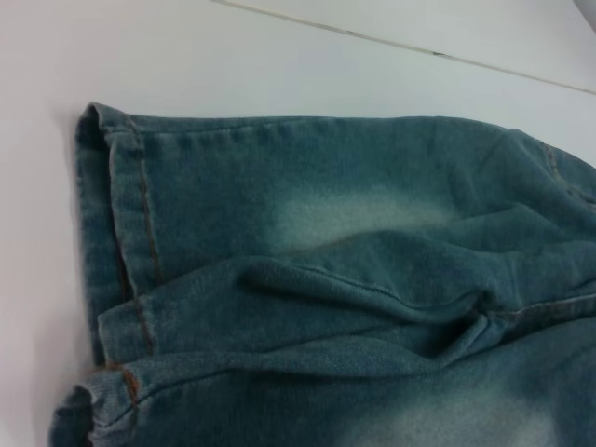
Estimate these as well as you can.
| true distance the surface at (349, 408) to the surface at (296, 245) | 9.1 centimeters. |
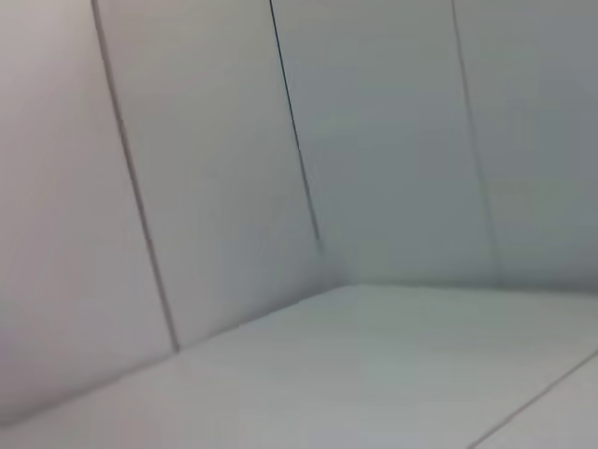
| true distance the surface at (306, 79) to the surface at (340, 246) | 33.0 centimeters. |
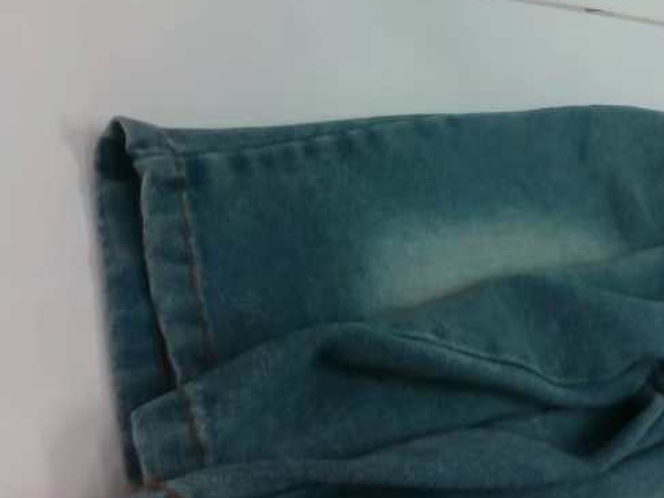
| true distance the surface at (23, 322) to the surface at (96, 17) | 13.6 centimeters. |
